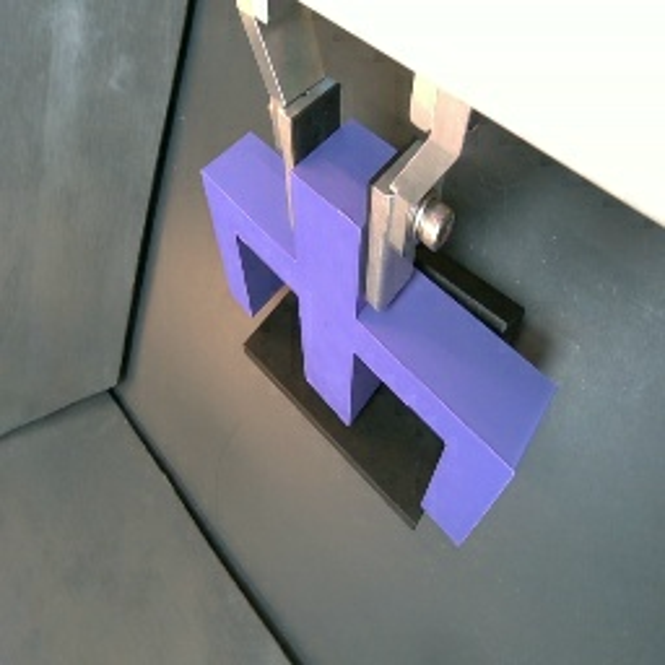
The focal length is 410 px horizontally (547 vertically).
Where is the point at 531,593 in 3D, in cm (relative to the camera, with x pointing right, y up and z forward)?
(10.1, -9.6, 19.7)

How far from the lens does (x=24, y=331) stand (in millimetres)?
341

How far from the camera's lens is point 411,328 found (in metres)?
0.145

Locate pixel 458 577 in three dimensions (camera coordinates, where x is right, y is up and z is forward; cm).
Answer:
(7.2, -10.0, 21.7)

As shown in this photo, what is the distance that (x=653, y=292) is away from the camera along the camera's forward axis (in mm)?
161

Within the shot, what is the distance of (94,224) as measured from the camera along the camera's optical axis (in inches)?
12.55

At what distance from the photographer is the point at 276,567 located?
29.1cm

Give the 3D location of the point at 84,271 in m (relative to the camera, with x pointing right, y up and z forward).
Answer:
(-0.198, 0.037, 0.330)

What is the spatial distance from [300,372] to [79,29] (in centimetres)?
23.7

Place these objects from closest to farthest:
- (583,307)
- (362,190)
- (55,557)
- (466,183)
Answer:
1. (362,190)
2. (583,307)
3. (466,183)
4. (55,557)

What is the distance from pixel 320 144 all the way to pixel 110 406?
0.327 meters

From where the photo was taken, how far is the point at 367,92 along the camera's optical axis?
0.221 m

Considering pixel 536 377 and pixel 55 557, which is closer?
pixel 536 377

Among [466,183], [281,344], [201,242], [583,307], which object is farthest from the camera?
[201,242]

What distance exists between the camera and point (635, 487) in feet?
0.558

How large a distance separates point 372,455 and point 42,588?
293 millimetres

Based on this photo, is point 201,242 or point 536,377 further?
point 201,242

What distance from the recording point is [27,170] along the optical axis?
301mm

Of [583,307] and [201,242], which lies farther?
[201,242]

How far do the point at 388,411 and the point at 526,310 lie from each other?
7.6 cm

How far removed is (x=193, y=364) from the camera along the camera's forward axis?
321 mm

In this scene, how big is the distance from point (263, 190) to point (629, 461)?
0.180 metres

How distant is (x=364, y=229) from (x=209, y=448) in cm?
24.0
